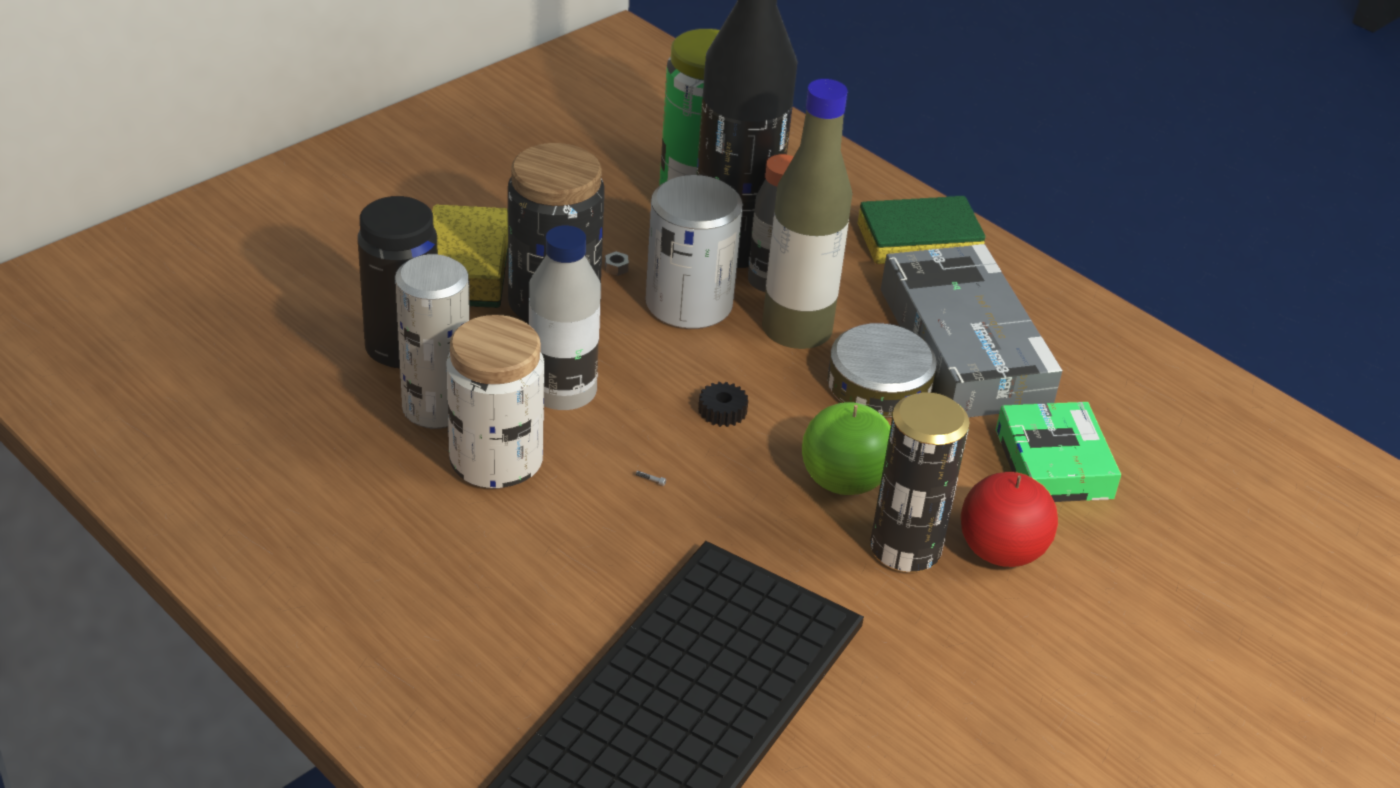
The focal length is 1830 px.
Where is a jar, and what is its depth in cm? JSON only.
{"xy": [495, 401], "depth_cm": 130.9}
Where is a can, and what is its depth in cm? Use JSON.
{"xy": [428, 333], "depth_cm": 135.3}
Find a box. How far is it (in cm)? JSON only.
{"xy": [971, 328], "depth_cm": 149.4}
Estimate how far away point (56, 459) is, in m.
1.366
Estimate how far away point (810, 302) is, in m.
1.492
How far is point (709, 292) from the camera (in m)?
1.507
